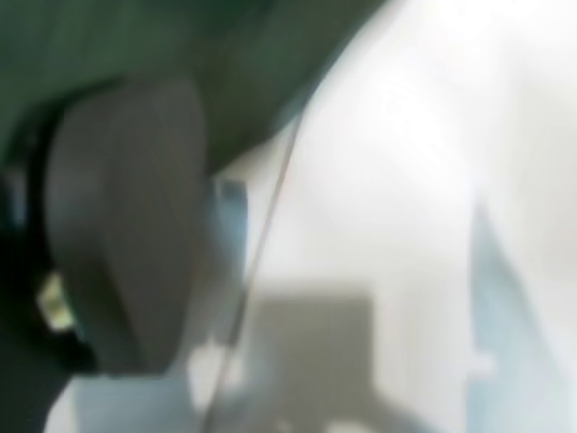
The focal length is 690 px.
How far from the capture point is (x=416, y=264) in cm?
20.5

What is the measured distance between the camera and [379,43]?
203 millimetres

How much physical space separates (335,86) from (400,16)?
0.029 m

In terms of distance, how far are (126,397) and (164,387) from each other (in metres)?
0.011

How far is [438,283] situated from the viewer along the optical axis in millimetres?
204

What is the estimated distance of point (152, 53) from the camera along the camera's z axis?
20.6 centimetres

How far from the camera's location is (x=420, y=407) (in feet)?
0.678

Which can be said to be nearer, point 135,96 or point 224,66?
point 135,96

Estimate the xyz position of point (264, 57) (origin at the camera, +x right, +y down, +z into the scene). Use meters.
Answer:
(-0.006, -0.046, 0.202)

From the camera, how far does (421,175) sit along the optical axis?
0.667 feet

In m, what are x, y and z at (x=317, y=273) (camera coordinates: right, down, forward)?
(0.009, 0.017, 0.207)

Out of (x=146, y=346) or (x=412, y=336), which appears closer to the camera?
(x=146, y=346)

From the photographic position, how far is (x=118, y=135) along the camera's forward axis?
85mm

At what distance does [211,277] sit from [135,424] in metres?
0.049

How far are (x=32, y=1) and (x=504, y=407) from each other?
0.184 meters

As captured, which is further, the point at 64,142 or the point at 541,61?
the point at 541,61

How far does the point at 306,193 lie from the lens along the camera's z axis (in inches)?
8.11

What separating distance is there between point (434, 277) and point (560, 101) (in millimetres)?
66

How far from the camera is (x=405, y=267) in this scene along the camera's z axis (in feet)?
0.672

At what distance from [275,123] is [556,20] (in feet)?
0.298

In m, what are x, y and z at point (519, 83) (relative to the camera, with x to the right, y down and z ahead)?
(0.070, -0.040, 0.200)
